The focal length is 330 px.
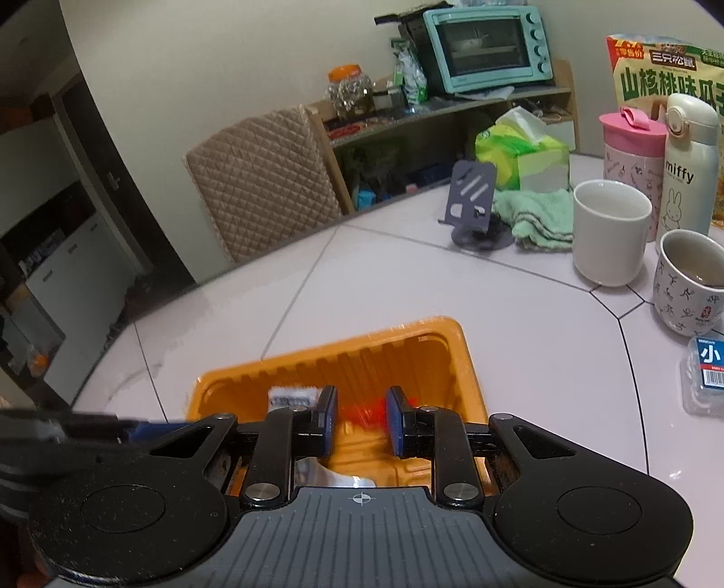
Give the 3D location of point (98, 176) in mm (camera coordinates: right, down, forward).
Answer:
(-2380, -1238, 2197)

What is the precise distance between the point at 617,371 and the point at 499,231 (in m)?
0.24

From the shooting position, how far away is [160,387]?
1.248 feet

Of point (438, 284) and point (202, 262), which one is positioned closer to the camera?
point (438, 284)

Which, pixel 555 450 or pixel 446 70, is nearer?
pixel 555 450

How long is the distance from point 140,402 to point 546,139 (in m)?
0.67

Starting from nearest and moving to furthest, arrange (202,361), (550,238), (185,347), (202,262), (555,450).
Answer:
1. (555,450)
2. (550,238)
3. (202,361)
4. (185,347)
5. (202,262)

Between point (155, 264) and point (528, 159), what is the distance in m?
3.33

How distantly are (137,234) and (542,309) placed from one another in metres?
3.33

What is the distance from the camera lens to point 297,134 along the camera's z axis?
0.94 metres

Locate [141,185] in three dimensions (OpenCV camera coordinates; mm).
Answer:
(-896, -520, 1101)

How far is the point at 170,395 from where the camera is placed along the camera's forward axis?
364mm

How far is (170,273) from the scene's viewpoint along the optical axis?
2.68 meters

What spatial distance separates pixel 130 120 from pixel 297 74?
685mm

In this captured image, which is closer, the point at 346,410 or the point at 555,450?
the point at 555,450

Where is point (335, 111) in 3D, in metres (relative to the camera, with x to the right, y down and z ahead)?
(-0.083, -0.655, 0.966)

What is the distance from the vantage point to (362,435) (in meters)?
0.25

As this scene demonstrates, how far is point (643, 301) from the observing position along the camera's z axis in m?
0.25

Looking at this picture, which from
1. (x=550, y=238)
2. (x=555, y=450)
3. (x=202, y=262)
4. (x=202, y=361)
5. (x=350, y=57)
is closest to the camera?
(x=555, y=450)

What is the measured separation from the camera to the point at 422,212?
19.42 inches

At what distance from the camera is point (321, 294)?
415 mm

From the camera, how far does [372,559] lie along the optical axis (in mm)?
41

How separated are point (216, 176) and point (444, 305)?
3.108 ft
